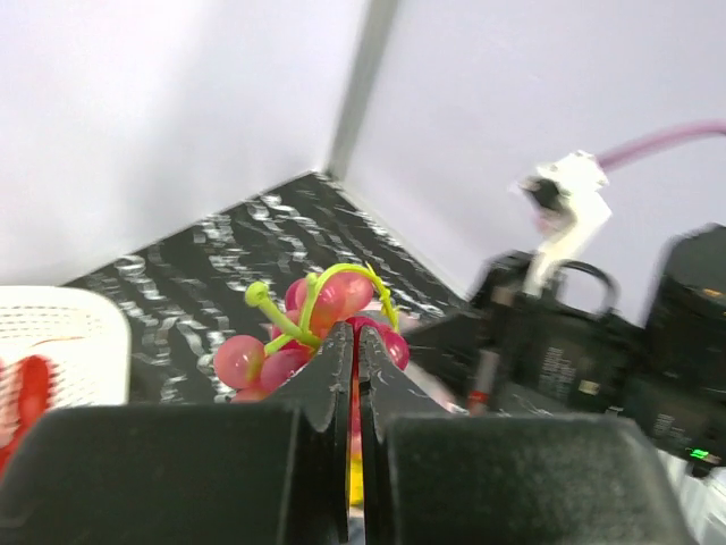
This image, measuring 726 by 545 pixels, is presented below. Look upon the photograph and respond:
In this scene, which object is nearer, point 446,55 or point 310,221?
point 446,55

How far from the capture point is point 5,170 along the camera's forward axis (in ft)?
1.408

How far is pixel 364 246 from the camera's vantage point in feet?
2.518

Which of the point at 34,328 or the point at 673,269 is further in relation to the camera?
the point at 34,328

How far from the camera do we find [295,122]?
0.716 m

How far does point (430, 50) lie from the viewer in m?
0.649

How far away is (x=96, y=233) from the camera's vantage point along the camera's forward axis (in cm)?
56.7

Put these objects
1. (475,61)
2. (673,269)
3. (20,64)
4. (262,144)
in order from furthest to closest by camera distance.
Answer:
(262,144), (475,61), (20,64), (673,269)

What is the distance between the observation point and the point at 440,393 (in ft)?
1.009

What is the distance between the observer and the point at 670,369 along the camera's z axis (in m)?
0.203

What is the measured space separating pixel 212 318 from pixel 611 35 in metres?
0.606

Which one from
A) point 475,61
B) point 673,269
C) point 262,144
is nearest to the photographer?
point 673,269

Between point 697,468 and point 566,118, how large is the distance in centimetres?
47.8

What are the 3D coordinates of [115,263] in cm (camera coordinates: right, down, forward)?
(-35.2, -1.8, 61.8)

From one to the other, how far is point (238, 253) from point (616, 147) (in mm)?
545

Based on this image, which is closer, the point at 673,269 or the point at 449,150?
the point at 673,269

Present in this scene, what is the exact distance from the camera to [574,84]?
1.798ft

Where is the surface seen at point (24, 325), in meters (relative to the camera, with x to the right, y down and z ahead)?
(-0.387, 0.055, 0.498)

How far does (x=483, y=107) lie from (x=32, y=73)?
0.535 meters

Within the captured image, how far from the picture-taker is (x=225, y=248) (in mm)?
686

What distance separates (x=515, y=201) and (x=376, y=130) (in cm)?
27.9

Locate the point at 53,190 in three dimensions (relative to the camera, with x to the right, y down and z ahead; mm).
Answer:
(-342, -95, 482)

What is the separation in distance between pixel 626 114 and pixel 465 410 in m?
0.445
